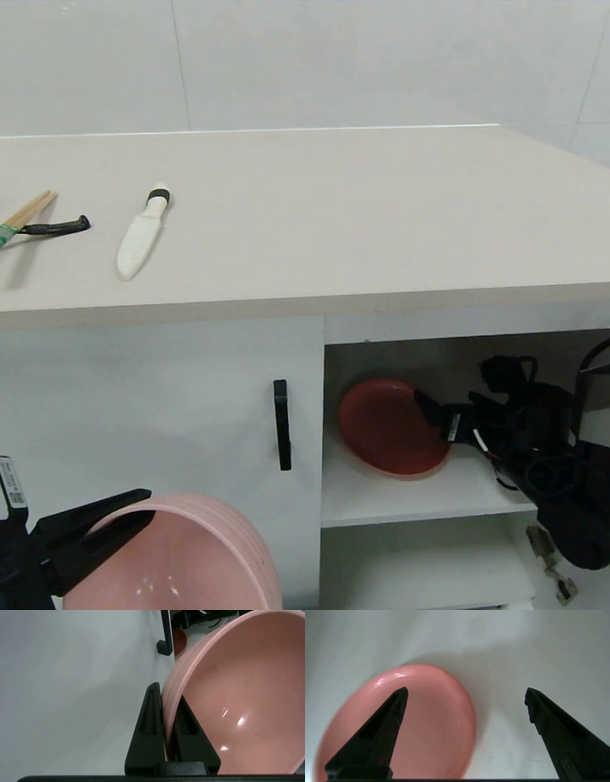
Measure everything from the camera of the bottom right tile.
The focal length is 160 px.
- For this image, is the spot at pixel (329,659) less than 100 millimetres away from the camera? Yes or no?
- no
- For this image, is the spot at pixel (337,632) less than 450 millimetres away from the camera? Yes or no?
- yes
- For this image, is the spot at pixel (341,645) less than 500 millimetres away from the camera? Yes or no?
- yes
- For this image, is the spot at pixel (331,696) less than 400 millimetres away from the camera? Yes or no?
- yes
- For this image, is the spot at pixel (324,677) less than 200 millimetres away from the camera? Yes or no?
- no
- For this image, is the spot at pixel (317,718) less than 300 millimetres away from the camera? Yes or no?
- yes
